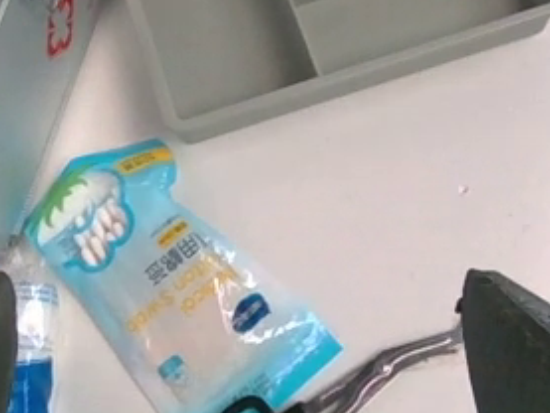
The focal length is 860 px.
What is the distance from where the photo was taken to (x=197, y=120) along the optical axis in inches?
18.02

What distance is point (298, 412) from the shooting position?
16.98 inches

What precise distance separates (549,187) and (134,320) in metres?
0.234

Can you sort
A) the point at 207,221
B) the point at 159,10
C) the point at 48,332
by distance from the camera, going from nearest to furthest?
the point at 48,332
the point at 207,221
the point at 159,10

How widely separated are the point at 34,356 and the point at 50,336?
15mm

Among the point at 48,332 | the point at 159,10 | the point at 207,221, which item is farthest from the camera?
the point at 159,10

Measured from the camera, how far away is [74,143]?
19.31 inches

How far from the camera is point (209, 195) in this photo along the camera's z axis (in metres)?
0.476

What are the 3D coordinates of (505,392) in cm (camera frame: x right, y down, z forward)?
(3.3, 2.7, 12.6)

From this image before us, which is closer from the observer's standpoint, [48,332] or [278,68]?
[48,332]

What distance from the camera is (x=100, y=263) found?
45.0cm

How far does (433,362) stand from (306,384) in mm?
66

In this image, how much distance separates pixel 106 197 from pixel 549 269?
0.779 feet

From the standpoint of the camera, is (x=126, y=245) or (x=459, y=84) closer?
(x=126, y=245)

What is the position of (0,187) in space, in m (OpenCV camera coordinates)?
(-0.141, -0.010, 0.437)

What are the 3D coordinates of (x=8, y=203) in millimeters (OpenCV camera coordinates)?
(-141, -2, 449)

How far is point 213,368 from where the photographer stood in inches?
17.17

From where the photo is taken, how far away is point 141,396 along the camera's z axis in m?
0.441

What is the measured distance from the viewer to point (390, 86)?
495 millimetres

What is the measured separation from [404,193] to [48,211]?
0.194 meters

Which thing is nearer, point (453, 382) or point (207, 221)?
point (453, 382)

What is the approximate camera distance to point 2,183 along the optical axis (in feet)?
1.432

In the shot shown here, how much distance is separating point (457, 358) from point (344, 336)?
0.058m
